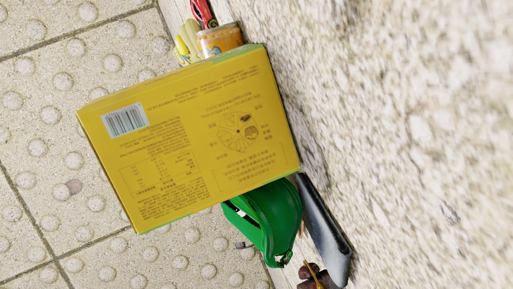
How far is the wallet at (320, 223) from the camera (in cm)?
45.1
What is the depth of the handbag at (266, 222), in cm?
51.3
